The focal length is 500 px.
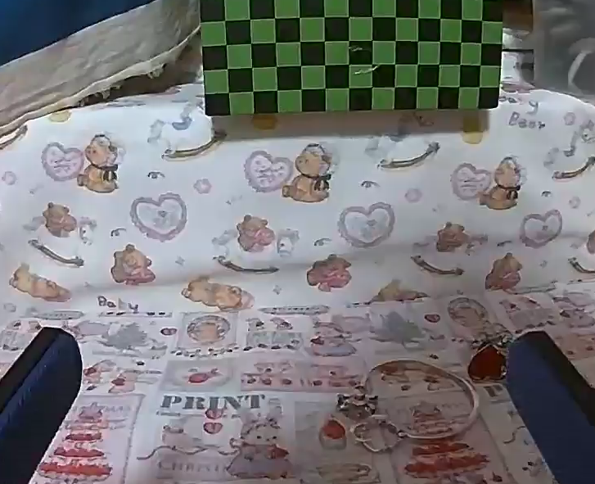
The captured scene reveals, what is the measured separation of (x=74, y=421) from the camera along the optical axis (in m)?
0.235

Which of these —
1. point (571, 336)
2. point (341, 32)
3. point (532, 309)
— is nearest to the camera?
point (341, 32)

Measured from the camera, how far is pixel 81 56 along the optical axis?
0.282 meters

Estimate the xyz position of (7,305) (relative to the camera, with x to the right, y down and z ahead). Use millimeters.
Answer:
(-218, 54, 335)

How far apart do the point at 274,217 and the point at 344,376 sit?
0.350ft

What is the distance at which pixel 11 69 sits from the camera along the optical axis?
0.257m

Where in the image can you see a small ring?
(375, 434)

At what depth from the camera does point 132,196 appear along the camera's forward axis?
0.993ft

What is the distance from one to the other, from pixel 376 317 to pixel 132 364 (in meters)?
0.158

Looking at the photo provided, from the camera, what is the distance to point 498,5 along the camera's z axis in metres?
0.250

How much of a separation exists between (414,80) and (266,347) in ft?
0.583

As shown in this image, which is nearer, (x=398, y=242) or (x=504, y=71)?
(x=398, y=242)

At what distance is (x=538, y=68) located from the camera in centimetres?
34.4

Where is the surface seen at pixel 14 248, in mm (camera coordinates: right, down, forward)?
(-196, 9, 311)

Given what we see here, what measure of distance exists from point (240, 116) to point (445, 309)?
188 millimetres

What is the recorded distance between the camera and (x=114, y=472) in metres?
0.205

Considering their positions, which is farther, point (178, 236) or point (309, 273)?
point (309, 273)

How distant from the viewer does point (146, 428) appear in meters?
0.230
